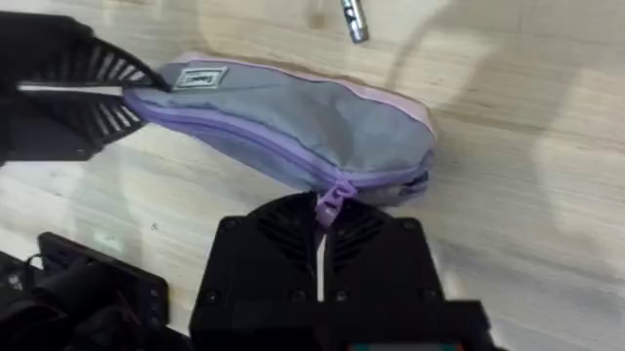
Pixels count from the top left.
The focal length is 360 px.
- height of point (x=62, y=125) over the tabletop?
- 11.9 cm
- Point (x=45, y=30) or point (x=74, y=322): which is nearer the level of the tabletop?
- point (x=74, y=322)
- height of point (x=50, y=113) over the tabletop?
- 12.1 cm
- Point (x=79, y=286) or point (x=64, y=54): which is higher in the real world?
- point (x=64, y=54)
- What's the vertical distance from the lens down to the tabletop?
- 26.6 cm
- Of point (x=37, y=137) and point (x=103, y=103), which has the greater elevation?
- point (x=37, y=137)
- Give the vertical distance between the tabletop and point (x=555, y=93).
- 0.0 cm
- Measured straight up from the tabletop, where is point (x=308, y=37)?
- 0.0 cm
